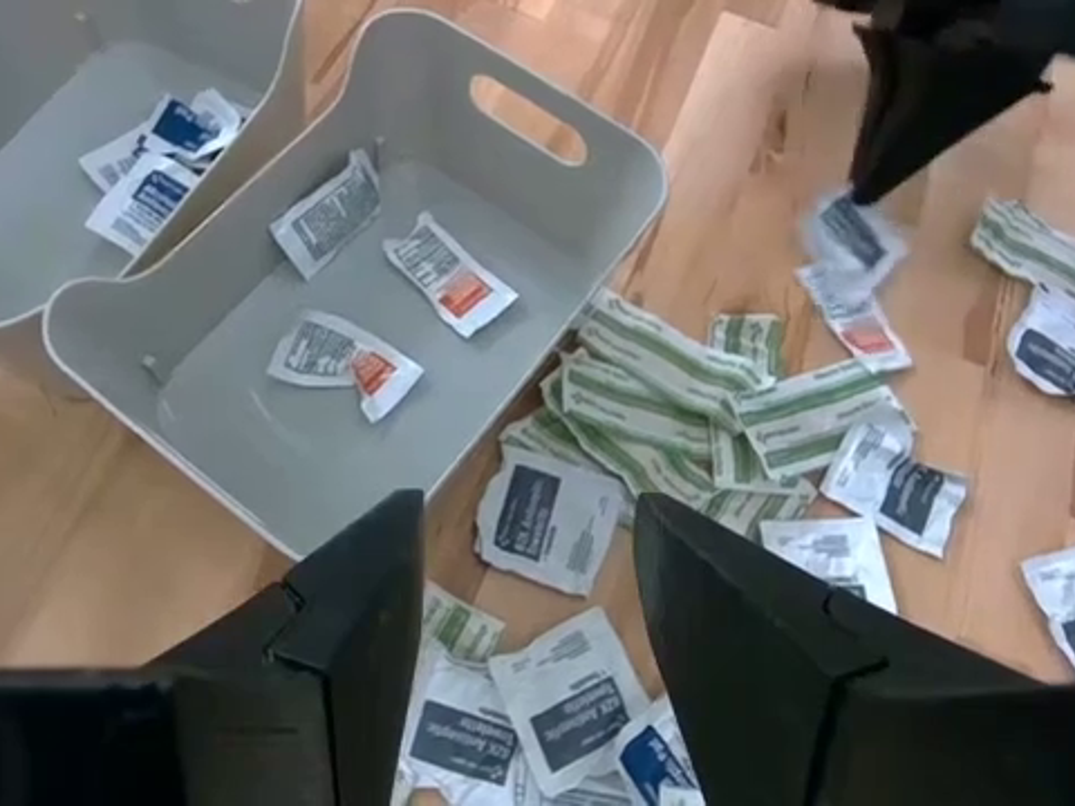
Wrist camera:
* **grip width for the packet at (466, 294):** 2.9 cm.
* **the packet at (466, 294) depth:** 32.4 cm.
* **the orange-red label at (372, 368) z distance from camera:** 30.8 cm.
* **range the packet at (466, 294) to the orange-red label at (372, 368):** 5.5 cm.
